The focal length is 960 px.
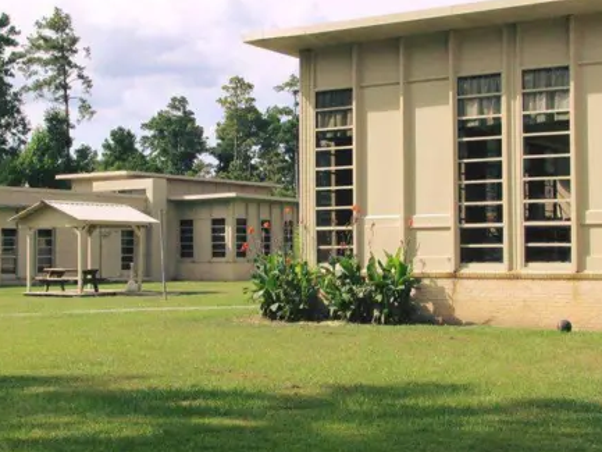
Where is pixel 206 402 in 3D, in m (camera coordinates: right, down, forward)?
(-0.80, 1.49, 8.11)

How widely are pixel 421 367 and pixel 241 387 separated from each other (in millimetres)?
2351

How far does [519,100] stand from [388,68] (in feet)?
8.31

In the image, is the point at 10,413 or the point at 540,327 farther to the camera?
the point at 540,327

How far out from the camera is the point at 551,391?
28.5 ft

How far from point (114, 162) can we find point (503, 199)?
177 ft

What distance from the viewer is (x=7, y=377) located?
968 centimetres

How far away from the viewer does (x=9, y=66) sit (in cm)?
6688

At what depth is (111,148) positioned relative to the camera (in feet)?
226

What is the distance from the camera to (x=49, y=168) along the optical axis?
59.3 m

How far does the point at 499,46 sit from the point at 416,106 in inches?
69.4

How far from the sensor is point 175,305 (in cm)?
2229

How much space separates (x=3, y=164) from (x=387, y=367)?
52.0 m

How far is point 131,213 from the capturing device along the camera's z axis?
31034 mm

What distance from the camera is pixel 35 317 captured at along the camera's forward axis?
59.8ft

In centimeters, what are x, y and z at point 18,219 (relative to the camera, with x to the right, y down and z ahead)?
(-851, -21, 2901)

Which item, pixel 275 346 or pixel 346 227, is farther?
pixel 346 227

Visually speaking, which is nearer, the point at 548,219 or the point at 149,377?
the point at 149,377

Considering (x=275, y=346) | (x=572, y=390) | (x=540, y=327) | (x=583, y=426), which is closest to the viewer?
(x=583, y=426)

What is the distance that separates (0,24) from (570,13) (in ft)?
194

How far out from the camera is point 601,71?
1527cm

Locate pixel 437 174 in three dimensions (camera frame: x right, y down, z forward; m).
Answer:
(2.35, -0.89, 16.58)

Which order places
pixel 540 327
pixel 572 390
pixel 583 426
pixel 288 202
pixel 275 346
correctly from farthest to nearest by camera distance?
1. pixel 288 202
2. pixel 540 327
3. pixel 275 346
4. pixel 572 390
5. pixel 583 426
